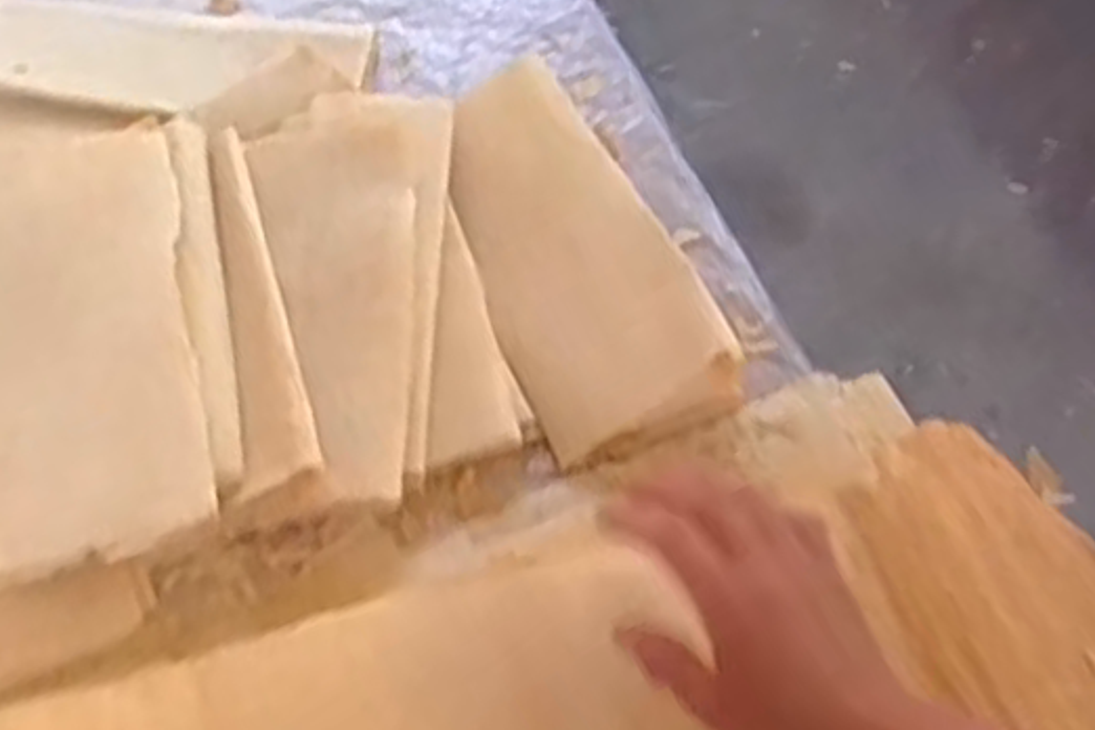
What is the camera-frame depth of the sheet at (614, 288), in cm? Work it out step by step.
Edge pixels: (490, 79), (667, 437)
Physical size across the view ≈ 24.3 cm
Size in pixels = √((667 - 490)² + (437 - 79)²) = 399 px
Focal length ≈ 1270 px
Depth = focal length × physical size / size in pixels = 1270 × 24.3 / 399 = 77.3 cm
